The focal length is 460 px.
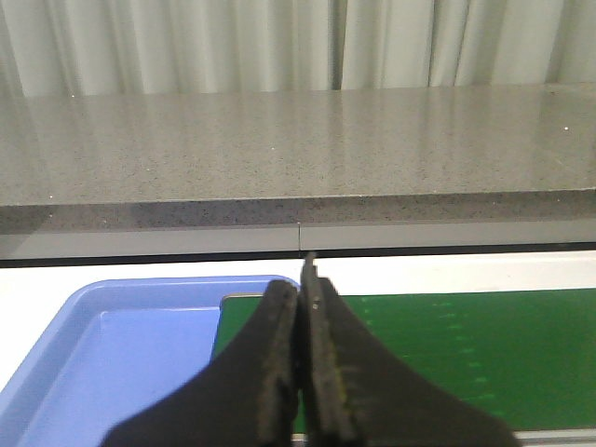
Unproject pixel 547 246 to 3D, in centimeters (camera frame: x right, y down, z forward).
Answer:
(33.7, 5.9, 62.5)

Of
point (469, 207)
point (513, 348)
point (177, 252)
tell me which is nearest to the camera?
point (513, 348)

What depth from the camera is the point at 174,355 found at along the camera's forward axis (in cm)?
46.8

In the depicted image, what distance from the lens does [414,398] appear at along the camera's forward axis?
0.067m

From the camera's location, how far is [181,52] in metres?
1.160

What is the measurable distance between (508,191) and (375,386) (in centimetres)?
57.1

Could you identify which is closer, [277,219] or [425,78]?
[277,219]

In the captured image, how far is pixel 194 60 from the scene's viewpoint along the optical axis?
3.785 ft

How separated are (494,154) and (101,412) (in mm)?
611

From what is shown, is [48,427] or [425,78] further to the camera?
[425,78]

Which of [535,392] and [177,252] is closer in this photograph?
[535,392]

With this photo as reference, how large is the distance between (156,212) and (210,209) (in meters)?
0.071

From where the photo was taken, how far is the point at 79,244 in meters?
0.624

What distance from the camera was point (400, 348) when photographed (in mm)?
380

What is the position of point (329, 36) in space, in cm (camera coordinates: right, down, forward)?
(7.4, -40.5, 111.9)

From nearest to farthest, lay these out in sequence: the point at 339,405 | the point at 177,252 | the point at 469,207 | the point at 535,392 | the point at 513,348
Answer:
1. the point at 339,405
2. the point at 535,392
3. the point at 513,348
4. the point at 469,207
5. the point at 177,252

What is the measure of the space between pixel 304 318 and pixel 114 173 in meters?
0.645

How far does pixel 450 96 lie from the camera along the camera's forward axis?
1069mm

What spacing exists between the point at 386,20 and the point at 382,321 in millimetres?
891

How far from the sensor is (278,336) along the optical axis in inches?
3.44

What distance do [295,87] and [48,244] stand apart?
747 millimetres

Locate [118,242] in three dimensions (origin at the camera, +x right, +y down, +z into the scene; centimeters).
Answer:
(-24.5, 5.4, 62.4)

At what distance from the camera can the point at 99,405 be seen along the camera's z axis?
41.6 cm
